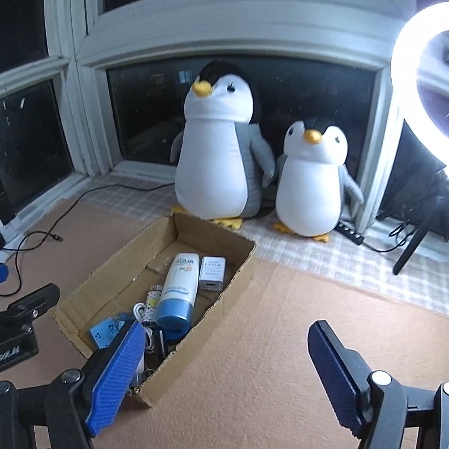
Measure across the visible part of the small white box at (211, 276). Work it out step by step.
Physical size ≈ 5.4 cm
Endpoints: (209, 291), (214, 256)
Size in pixels = √((214 − 209)² + (291 − 256)²) = 35 px
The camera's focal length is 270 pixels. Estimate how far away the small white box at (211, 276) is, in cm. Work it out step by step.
Depth = focal length × physical size ÷ size in pixels = 270 × 5.4 ÷ 35 = 41.7 cm
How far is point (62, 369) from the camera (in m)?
0.293
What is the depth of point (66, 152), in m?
0.635
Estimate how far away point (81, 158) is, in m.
0.657
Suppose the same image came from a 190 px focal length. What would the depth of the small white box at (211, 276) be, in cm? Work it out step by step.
Depth = focal length × physical size ÷ size in pixels = 190 × 5.4 ÷ 35 = 29.3 cm
